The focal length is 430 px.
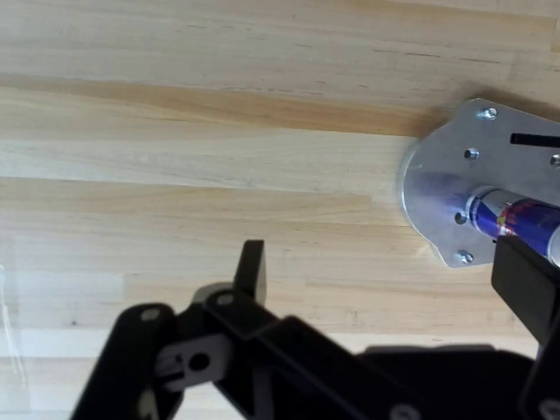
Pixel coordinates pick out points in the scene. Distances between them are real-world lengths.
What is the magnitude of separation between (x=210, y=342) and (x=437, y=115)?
16.36 inches

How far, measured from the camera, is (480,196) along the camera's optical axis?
454 mm

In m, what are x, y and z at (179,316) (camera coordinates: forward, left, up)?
(0.118, 0.027, -0.029)

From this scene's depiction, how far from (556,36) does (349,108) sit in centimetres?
23.8

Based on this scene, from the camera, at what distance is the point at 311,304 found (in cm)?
49.3

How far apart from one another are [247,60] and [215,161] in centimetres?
10.8

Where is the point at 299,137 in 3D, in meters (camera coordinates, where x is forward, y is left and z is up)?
(0.454, -0.021, 0.077)

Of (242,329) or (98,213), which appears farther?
(98,213)

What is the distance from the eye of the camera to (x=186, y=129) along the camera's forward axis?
0.45m

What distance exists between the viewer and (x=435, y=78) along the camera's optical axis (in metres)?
0.45

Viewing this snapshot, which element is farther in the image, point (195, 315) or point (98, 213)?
point (98, 213)

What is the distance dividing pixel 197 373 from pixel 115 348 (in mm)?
27

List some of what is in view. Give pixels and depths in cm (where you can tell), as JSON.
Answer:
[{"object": "plate", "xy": [522, 167], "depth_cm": 45.7}, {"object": "can", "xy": [522, 221]}]

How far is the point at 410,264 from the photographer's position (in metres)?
0.49

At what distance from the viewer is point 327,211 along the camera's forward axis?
0.47 metres

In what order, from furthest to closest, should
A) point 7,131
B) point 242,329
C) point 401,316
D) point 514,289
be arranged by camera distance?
point 401,316 → point 7,131 → point 514,289 → point 242,329

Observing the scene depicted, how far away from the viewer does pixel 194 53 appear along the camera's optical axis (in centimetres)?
43.1

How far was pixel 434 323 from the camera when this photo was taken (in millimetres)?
507
